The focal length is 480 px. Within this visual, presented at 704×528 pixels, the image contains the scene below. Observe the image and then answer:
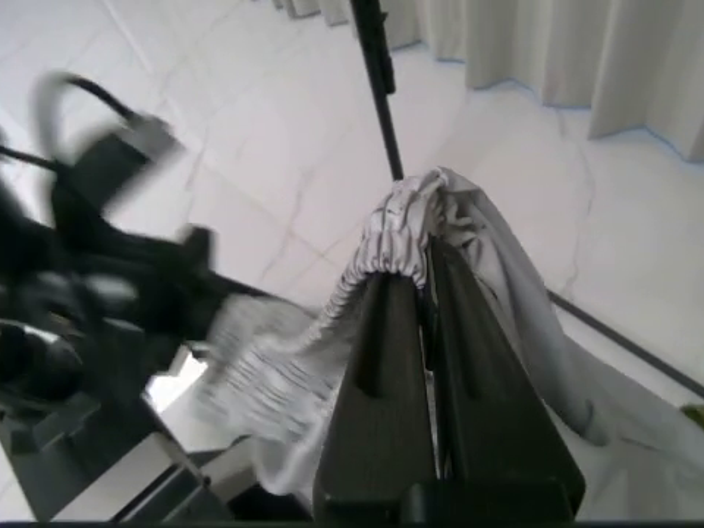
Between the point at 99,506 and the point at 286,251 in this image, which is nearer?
the point at 99,506

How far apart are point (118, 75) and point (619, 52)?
1.872m

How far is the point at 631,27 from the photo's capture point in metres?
0.997

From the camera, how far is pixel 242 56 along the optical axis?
1869 mm

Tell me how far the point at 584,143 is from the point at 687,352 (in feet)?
2.017

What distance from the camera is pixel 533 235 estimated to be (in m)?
1.123

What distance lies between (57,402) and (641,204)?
1.209m

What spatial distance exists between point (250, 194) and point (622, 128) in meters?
1.053

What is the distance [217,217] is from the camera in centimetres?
141.0

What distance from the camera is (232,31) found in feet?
6.525

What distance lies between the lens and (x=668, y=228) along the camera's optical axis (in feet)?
3.437

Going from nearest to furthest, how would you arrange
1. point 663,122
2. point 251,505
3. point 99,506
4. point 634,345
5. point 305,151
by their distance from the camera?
1. point 99,506
2. point 251,505
3. point 634,345
4. point 663,122
5. point 305,151

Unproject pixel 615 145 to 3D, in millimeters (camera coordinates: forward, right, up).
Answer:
(1214, 700, 314)

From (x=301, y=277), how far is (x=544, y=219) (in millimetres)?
626

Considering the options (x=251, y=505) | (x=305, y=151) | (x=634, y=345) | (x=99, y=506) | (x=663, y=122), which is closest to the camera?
(x=99, y=506)

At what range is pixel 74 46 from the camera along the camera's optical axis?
2242 mm

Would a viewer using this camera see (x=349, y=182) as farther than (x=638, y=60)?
Yes

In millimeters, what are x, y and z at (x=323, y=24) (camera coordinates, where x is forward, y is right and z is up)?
(1852, -110, 941)

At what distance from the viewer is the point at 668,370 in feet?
2.881

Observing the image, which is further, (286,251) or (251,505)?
(286,251)

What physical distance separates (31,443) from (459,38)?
4.811 feet

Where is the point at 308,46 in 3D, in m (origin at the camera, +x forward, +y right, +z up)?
(1.795, -0.162, 0.826)

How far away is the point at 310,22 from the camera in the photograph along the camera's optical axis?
1883 mm
